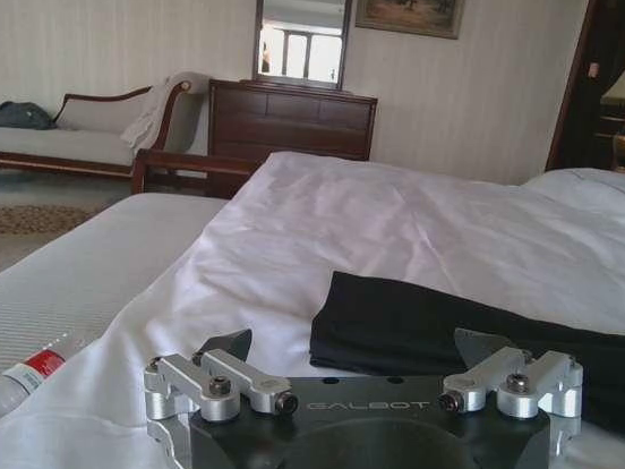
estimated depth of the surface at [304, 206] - 1015 millimetres
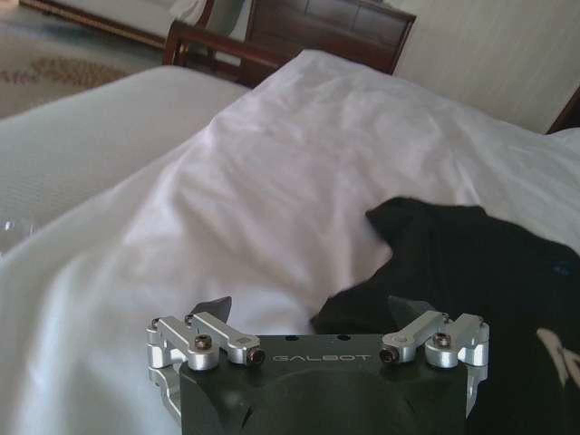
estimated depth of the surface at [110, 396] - 163 millimetres
